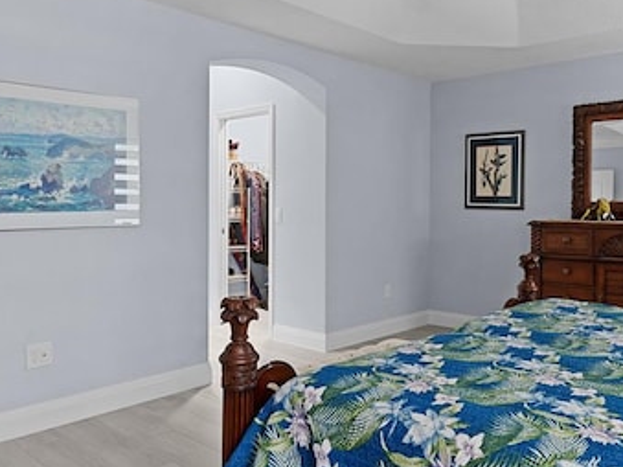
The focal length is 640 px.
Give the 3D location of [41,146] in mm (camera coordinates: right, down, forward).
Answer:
(-1370, -452, 3434)

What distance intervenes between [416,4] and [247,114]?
1.93m

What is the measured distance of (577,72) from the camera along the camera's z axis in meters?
4.84

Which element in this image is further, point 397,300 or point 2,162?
point 397,300

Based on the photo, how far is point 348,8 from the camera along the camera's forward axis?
13.4 feet

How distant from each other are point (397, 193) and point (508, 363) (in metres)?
3.80

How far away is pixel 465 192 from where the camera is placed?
569cm

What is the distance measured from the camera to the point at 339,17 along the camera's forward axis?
4052mm

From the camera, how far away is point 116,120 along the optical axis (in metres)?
3.72

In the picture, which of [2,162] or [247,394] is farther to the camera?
[2,162]

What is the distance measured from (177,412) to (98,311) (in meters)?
0.72

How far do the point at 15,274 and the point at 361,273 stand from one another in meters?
2.76

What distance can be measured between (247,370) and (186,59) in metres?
2.62

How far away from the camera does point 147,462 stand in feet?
9.92

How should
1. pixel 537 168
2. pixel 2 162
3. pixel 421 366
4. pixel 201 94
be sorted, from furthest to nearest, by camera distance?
pixel 537 168, pixel 201 94, pixel 2 162, pixel 421 366

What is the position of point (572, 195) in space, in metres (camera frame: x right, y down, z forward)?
(2.08, -0.30, 4.86)

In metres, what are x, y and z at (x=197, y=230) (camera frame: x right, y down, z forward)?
(-0.71, -0.02, 4.18)

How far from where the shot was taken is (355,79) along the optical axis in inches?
205

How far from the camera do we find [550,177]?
5.05 meters

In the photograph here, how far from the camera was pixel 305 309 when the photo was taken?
529 cm

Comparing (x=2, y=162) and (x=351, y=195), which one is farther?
(x=351, y=195)

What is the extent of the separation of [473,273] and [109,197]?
3271 mm

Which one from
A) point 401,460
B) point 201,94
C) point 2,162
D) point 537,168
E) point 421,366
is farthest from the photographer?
point 537,168
